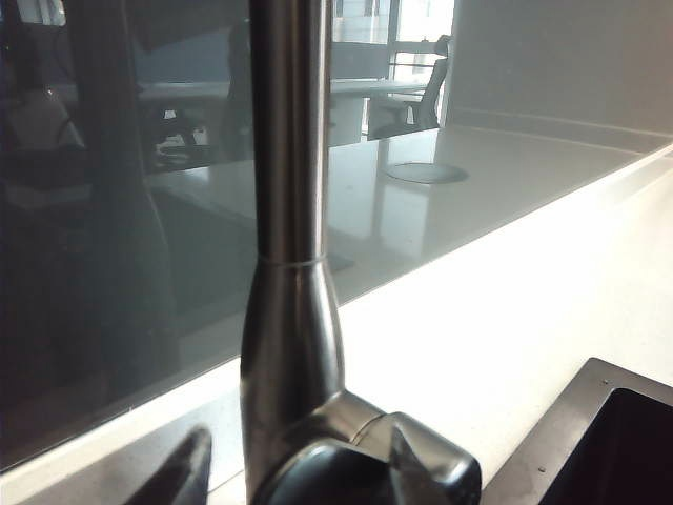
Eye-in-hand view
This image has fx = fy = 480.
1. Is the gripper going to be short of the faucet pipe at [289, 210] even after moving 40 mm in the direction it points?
Yes.
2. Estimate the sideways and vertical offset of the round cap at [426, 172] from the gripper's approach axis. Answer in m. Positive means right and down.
(+0.067, +0.039)
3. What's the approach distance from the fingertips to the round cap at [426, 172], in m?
0.275
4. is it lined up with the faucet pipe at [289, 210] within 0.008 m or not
No.
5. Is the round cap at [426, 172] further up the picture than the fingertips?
Yes.
